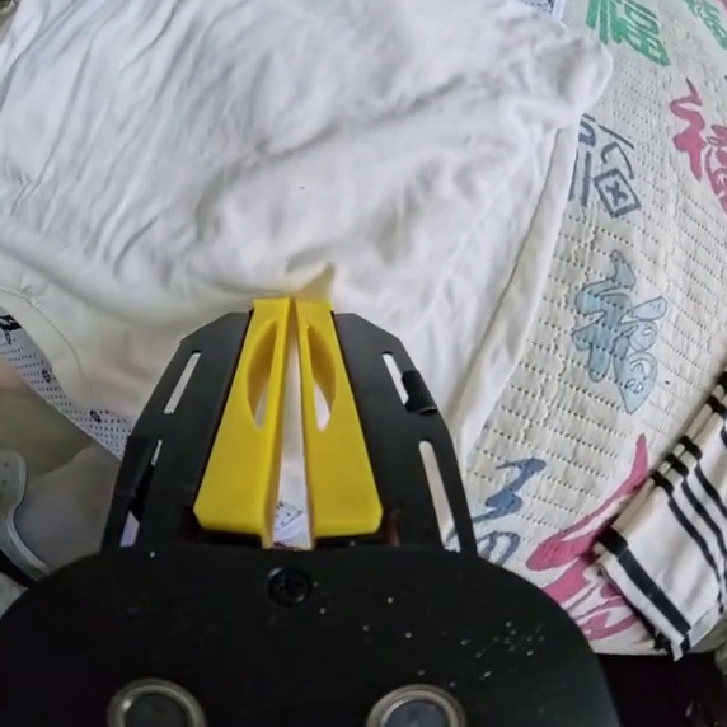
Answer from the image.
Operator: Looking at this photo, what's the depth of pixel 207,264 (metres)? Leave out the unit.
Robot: 0.164
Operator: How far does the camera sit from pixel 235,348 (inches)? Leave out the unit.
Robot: 3.6
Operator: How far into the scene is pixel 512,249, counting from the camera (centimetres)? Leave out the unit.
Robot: 19.4
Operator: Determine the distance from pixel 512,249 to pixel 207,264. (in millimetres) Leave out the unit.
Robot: 170
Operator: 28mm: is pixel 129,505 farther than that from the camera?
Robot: yes
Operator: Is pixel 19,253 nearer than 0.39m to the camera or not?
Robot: yes
